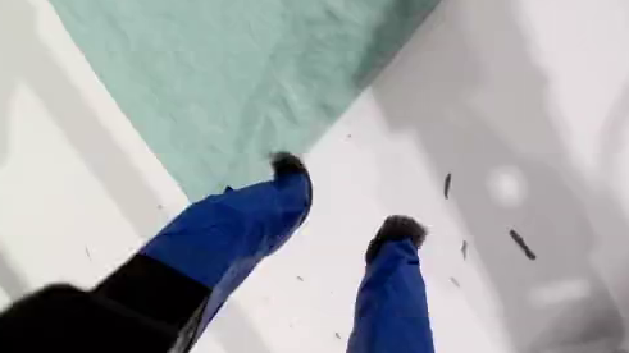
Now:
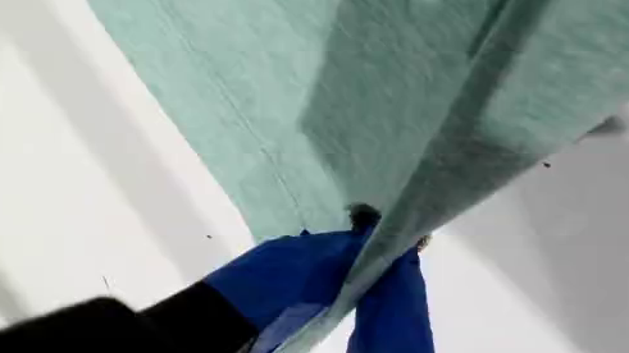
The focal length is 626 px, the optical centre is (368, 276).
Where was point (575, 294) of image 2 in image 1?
[385, 181]
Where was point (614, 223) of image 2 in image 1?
[398, 129]
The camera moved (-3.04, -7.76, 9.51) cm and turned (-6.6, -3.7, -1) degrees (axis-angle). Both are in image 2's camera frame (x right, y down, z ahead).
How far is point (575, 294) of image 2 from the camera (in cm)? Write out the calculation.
In image 1: (385, 181)
Lens distortion: small
Without the rotation = (385, 181) rotated by (6.6, 3.7, 1) degrees = (429, 106)
Disparity in y = 106 - 294 = -188 px
Pixels from centre = 106 - 276 = -170 px
Depth = (focal length × move down - pixels from centre × move ahead) / disparity = (626 × (-7.76) - (-170) × 9.51) / (-188) = (-4857.76 - (-1616.7)) / (-188) = -3241.06 / (-188) = 17.2 cm
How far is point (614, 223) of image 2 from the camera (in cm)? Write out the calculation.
In image 1: (398, 129)
Lens distortion: small
Without the rotation = (398, 129) rotated by (6.6, 3.7, 1) degrees = (444, 50)
Disparity in y = 50 - 223 = -173 px
Pixels from centre = 50 - 276 = -226 px
Depth = (focal length × move down - pixels from centre × move ahead) / disparity = (626 × (-7.76) - (-226) × 9.51) / (-173) = (-4857.76 - (-2149.26)) / (-173) = -2708.5 / (-173) = 15.7 cm
